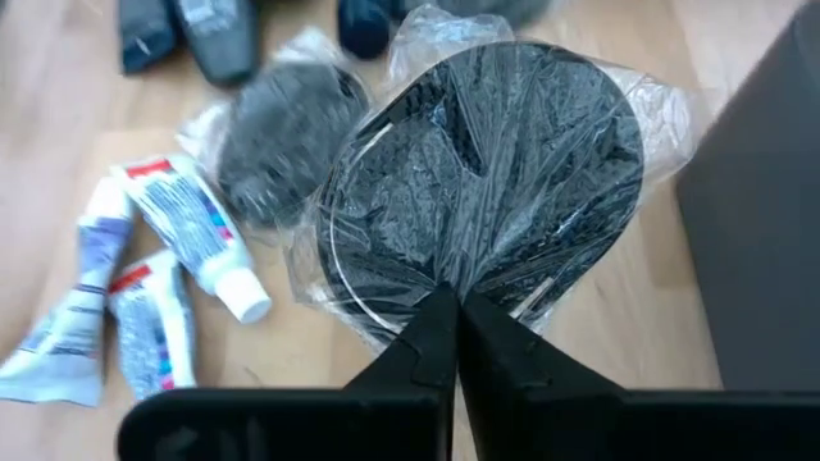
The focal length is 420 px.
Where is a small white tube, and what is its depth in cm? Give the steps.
Position in the image: (149, 305)
Endpoints: (118, 330), (193, 317)
Size in pixels = sqrt((193 - 118)^2 + (330 - 317)^2) = 76 px
Actual size ≈ 3.0 cm
Depth = focal length * actual size / size in pixels = 420 * 3.0 / 76 = 16.6 cm
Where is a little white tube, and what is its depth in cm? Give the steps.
Position in the image: (186, 215)
Endpoints: (175, 251), (227, 214)
Size in pixels = sqrt((227 - 175)^2 + (251 - 214)^2) = 64 px
Actual size ≈ 2.8 cm
Depth = focal length * actual size / size in pixels = 420 * 2.8 / 64 = 18.4 cm
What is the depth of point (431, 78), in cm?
11.8
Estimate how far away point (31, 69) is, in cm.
24.8
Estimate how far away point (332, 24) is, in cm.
24.4
